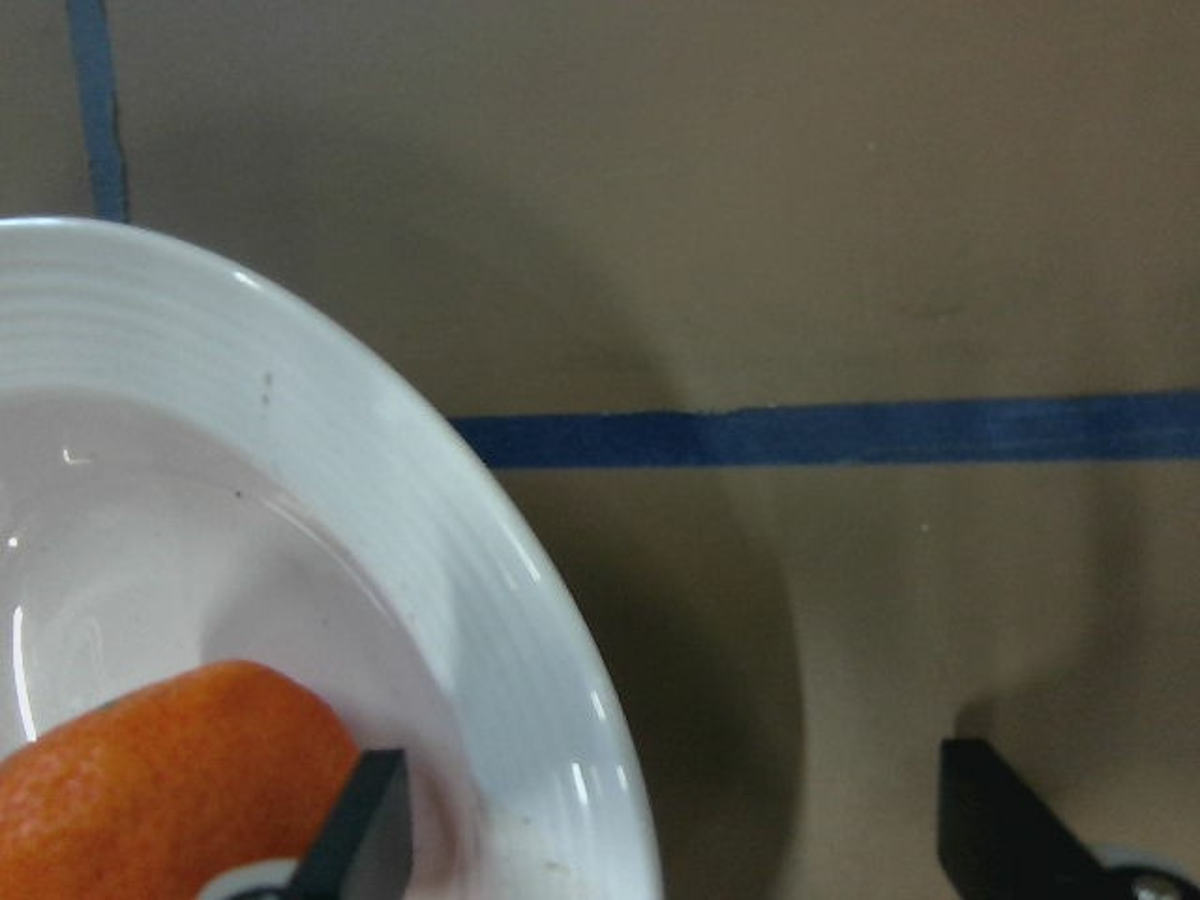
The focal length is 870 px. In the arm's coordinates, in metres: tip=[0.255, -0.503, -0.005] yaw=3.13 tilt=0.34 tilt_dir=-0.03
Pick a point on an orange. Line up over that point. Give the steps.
Orange: at (214, 769)
Where the gripper would land: (668, 763)
Error right in the image ≈ -0.060 m
Error up in the image ≈ 0.012 m
Image right, in the arm's axes = (cos(yaw), sin(yaw)) = (cos(3.13), sin(3.13)) = (-1.000, 0.012)
Image up, in the arm's axes = (-sin(yaw), cos(yaw)) = (-0.012, -1.000)
Move = error right · image right + error up · image up = -0.060 · (-1.000, 0.012) + 0.012 · (-0.012, -1.000) = (0.060, -0.013) m
Target = tip + move = (0.255, -0.503) + (0.060, -0.013) = (0.315, -0.516) m
Distance to move = √(0.060² + (-0.013)²) = 0.061 m
Lined up already (within 0.02 m)? 0.061 ≥ 0.02, so no
